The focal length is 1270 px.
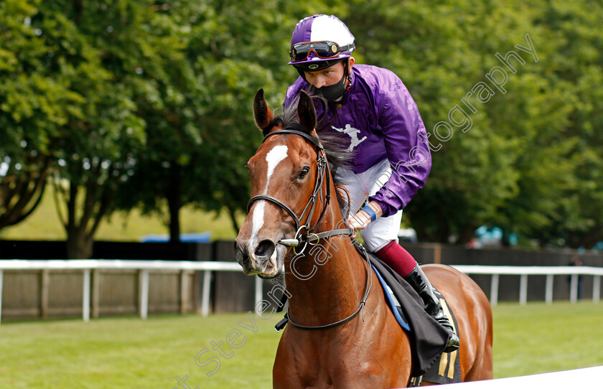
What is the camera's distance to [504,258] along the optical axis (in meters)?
36.9

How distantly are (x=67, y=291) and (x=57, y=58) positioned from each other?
4611 mm

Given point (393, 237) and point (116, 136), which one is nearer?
point (393, 237)

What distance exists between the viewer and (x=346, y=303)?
5953 millimetres

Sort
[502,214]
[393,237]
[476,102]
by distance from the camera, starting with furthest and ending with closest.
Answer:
[502,214], [476,102], [393,237]

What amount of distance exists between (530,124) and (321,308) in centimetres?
3729

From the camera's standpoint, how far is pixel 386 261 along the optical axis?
7.12 metres

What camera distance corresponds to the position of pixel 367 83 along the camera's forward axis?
661 centimetres

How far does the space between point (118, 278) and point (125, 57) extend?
4.48 meters

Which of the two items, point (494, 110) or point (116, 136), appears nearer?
point (116, 136)

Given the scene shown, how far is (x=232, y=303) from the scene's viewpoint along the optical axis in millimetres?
26937

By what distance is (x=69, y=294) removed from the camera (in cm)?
2384

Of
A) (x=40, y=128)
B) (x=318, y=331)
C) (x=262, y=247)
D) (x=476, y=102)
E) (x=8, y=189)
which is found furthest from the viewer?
(x=476, y=102)

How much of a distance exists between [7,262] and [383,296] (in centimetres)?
1496

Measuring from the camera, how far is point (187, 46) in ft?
79.2

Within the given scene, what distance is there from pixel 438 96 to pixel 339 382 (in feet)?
97.5

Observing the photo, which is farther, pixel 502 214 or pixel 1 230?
pixel 502 214

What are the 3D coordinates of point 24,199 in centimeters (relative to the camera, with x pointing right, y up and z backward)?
(-613, -12, -2812)

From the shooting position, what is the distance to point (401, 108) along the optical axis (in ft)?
21.6

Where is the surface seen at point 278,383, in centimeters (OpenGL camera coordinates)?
(-11, -89, -596)

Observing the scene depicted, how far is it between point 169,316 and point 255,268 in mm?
20690

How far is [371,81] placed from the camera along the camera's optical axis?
6633 millimetres

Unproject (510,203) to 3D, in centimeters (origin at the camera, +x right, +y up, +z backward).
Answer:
(743, -32, -4516)
